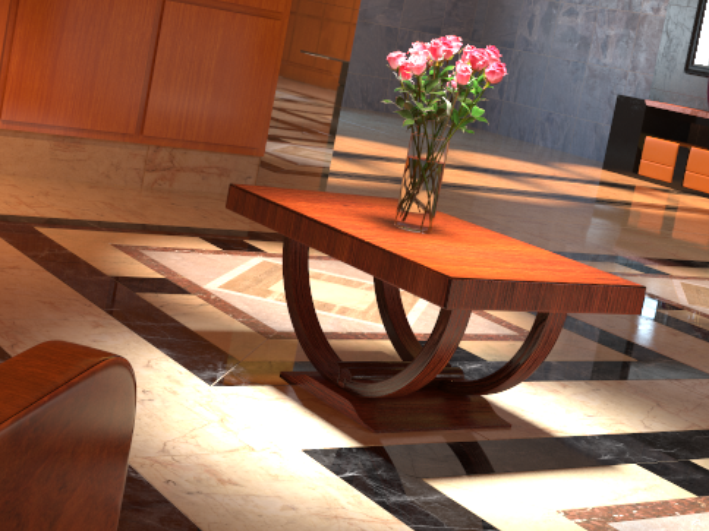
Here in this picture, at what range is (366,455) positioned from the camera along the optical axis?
349 cm

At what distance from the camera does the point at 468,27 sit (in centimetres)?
1764

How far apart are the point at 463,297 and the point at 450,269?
99 mm

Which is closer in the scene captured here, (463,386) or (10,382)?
(10,382)

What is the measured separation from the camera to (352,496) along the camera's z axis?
3.17m

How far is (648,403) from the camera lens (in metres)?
4.58

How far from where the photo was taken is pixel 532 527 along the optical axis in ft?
10.5

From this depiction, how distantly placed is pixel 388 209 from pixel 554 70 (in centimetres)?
1256

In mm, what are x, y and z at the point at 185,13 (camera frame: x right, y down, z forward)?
(-930, -1383, 7060)

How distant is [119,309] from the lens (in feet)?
14.8

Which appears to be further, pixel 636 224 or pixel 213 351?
pixel 636 224

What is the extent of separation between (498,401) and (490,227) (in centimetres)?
404

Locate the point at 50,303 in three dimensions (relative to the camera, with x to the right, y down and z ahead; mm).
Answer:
(-1023, 125, 4416)

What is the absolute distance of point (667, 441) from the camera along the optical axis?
4.15m

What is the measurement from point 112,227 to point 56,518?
4.24 metres

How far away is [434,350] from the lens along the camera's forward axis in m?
3.54

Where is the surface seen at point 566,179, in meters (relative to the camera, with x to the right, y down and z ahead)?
(2.05, -0.84, 12.50)

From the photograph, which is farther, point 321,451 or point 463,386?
point 463,386

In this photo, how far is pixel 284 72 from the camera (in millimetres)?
7553

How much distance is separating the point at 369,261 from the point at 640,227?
652 cm

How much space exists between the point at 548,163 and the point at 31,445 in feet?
41.6

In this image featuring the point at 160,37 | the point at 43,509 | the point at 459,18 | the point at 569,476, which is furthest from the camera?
the point at 459,18

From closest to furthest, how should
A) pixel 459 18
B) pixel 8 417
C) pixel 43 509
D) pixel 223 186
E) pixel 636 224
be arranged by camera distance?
pixel 8 417, pixel 43 509, pixel 223 186, pixel 636 224, pixel 459 18
